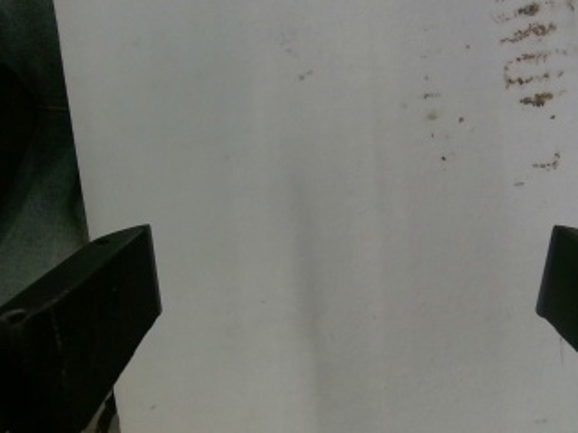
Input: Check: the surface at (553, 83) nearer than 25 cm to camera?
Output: Yes
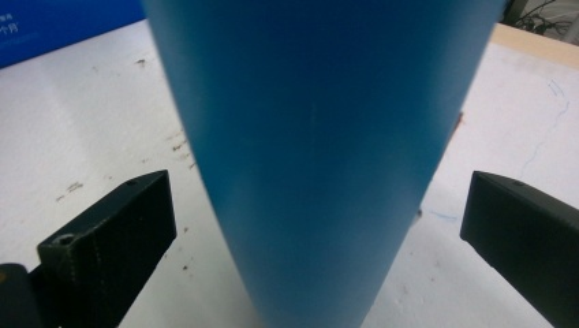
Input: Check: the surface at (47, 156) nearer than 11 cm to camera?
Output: No
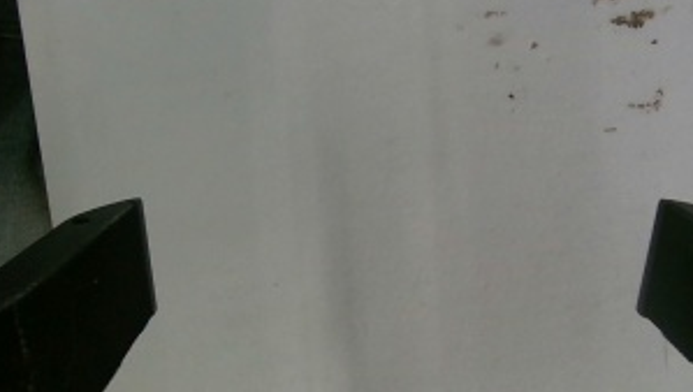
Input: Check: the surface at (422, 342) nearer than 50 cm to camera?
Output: Yes
